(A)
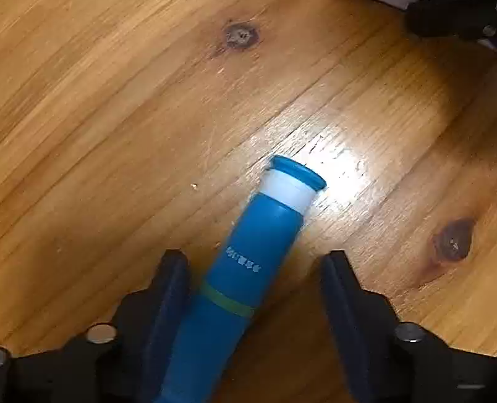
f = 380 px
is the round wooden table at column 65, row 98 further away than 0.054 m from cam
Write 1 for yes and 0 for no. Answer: 1
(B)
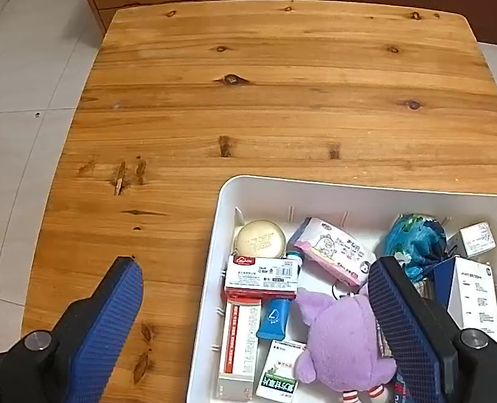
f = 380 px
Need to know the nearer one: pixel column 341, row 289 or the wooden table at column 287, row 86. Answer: pixel column 341, row 289
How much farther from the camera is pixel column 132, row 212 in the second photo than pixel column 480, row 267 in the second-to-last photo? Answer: 0.277 m
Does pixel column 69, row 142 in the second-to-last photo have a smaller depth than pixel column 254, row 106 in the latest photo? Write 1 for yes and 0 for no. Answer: 1
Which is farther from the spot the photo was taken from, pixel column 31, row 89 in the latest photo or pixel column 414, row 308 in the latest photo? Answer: pixel column 31, row 89 in the latest photo
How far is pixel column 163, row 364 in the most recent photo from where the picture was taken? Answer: 0.342 m
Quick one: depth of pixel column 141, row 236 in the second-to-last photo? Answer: 0.120 m
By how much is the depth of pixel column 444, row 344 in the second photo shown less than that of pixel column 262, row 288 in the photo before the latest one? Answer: 0.038 m
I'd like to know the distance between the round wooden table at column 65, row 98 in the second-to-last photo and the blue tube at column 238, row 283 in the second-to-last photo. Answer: 0.088 m
